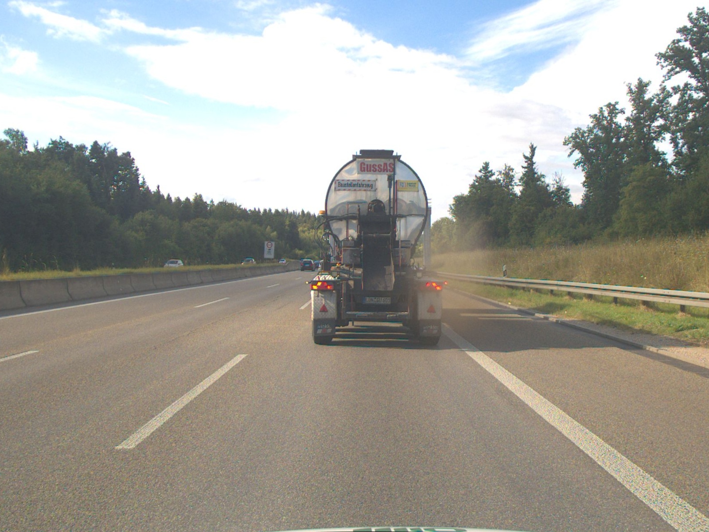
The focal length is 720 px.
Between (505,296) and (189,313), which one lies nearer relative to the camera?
(189,313)

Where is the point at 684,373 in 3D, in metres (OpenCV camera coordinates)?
(4.67, 1.45, 10.00)

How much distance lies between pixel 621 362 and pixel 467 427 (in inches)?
206

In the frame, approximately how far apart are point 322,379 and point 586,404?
335 centimetres

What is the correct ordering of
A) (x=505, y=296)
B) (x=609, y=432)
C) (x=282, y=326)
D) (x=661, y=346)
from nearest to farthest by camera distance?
(x=609, y=432)
(x=661, y=346)
(x=282, y=326)
(x=505, y=296)

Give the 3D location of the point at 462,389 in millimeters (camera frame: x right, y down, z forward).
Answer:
(1322, 1439, 8724)

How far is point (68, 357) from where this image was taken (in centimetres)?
1125

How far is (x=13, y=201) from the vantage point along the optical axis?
65.0 meters

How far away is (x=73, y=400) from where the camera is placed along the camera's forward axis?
7.90 meters

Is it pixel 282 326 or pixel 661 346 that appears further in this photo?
pixel 282 326

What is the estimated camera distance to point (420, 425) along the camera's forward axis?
6.67 meters

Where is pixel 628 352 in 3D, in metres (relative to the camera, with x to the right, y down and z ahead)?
(4.82, 1.45, 12.49)

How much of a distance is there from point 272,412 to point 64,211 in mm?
72770

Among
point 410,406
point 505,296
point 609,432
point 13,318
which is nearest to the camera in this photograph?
point 609,432

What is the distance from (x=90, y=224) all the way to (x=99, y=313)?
64.7 m

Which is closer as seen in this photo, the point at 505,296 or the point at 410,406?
the point at 410,406

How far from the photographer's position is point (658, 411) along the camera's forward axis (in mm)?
7540

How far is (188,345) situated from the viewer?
1310 centimetres

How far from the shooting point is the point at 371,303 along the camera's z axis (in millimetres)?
13066

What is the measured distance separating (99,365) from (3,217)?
64981 mm

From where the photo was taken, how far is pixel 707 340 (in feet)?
45.3

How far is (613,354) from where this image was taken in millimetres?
12246

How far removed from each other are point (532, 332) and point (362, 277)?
4895mm
